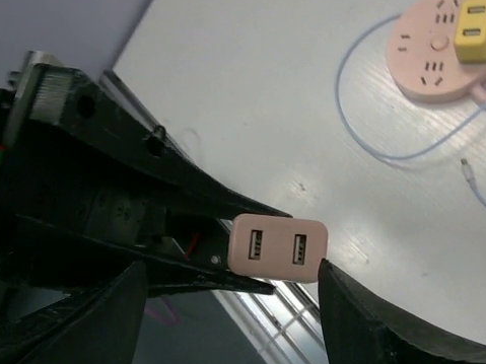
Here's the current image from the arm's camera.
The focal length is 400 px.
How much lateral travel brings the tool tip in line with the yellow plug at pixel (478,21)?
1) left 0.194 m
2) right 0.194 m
2)
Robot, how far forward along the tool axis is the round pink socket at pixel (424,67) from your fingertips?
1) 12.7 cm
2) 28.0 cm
2)
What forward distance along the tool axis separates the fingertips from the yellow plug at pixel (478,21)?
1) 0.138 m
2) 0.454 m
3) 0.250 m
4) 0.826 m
3)
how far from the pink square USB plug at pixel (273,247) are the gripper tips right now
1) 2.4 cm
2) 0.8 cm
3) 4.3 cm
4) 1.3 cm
1)
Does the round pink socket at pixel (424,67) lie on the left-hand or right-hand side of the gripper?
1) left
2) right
2)
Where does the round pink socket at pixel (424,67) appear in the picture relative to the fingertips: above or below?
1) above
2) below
1)
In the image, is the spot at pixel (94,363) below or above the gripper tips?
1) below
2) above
1)
